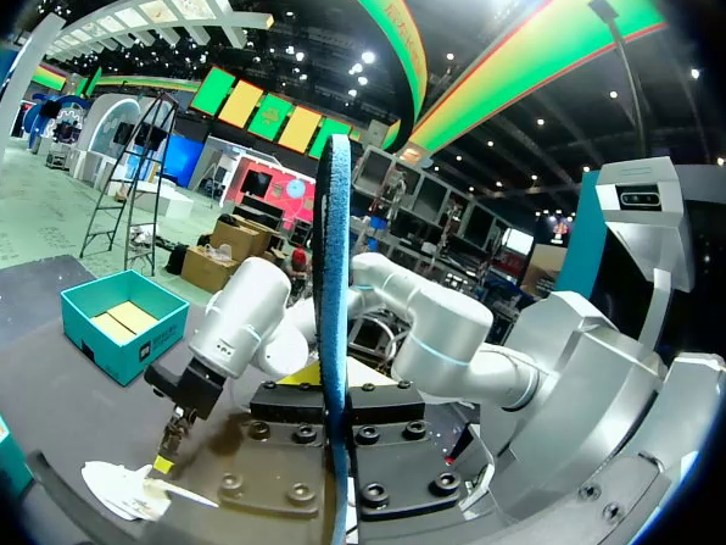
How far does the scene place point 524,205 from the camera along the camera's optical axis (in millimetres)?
6505

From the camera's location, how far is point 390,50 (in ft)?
10.98

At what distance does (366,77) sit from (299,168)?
318.6 cm

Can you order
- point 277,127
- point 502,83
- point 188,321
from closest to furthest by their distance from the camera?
1. point 188,321
2. point 502,83
3. point 277,127

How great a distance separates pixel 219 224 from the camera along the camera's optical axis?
278.5 centimetres

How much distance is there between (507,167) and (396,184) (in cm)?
577.8

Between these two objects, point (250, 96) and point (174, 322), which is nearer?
point (174, 322)

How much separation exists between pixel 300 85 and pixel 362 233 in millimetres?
6582

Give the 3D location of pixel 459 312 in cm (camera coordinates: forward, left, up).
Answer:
(36.2, -14.4, -6.0)

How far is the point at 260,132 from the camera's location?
20.606ft

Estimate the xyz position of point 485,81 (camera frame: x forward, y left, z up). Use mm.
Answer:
(3169, -2185, 3263)

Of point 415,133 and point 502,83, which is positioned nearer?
point 502,83

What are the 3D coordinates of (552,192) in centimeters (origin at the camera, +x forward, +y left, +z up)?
(553.6, -535.6, 217.9)

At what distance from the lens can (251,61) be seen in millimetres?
4959

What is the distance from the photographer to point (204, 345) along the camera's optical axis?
0.30 metres

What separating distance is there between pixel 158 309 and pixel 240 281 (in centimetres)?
66.3

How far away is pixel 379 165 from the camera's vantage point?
223.8cm

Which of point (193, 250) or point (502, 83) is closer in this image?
point (193, 250)

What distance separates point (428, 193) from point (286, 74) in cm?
645.7

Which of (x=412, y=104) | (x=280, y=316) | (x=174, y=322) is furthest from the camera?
(x=412, y=104)

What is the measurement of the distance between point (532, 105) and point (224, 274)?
6152 millimetres

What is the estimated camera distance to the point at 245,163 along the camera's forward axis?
6.15m

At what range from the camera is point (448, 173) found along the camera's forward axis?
6702mm
